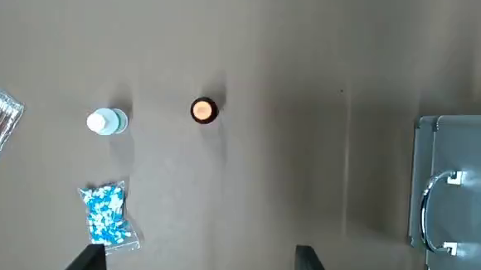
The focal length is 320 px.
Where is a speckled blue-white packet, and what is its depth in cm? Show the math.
Pixel: (110, 228)
Opposite edges: (102, 187), (117, 249)
Span in the image = √((117 - 102)² + (249 - 187)²) = 64 px
Physical span ≈ 12.9 cm
Depth = focal length × physical span / span in the image = 320 × 12.9 / 64 = 64.5 cm
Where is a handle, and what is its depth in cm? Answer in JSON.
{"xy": [453, 176], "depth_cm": 42.3}
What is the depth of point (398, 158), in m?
0.602
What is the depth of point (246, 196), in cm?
61.6
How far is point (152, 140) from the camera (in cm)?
61.1
